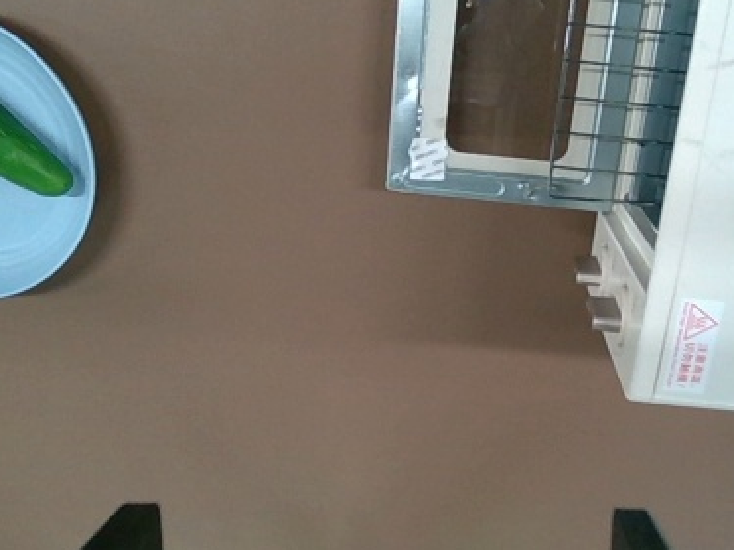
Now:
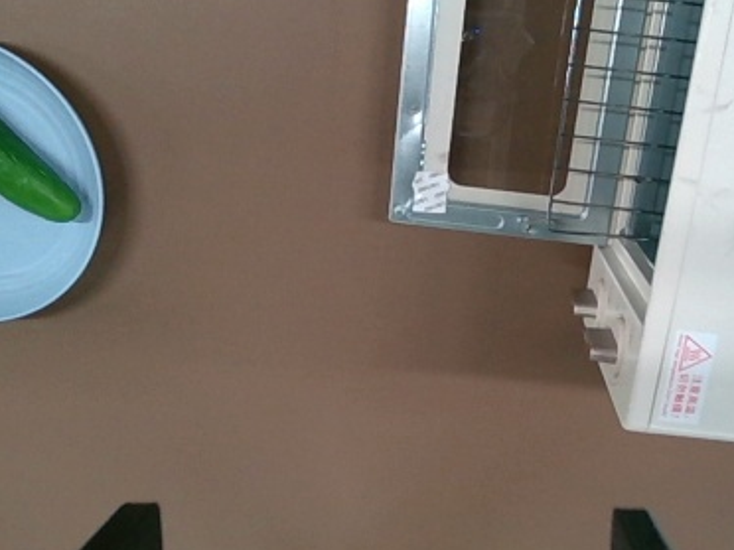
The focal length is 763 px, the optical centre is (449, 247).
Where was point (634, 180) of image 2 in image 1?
[638, 143]
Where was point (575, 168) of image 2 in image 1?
[577, 132]
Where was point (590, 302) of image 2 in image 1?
[594, 270]
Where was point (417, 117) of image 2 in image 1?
[413, 81]
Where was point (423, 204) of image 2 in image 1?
[420, 171]
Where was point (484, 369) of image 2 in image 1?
[487, 340]
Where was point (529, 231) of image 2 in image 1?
[531, 198]
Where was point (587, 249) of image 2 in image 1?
[590, 215]
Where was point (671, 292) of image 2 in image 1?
[676, 258]
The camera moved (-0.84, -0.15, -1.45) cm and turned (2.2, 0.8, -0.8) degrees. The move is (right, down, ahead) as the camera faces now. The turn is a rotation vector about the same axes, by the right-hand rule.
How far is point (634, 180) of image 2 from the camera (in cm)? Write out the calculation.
In image 1: (638, 143)
Lens distortion: small
With the camera's turn undone = (638, 143) rotated by (-2.2, -0.8, 0.8) degrees = (627, 176)
Shift in x = 627 - 634 = -7 px, too small to triangulate
Depth ≈ 54.4 cm
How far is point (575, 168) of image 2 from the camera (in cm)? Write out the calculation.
In image 1: (577, 132)
Lens distortion: small
With the camera's turn undone = (577, 132) rotated by (-2.2, -0.8, 0.8) degrees = (567, 164)
Shift in x = 567 - 575 = -8 px, too small to triangulate
Depth ≈ 55.7 cm
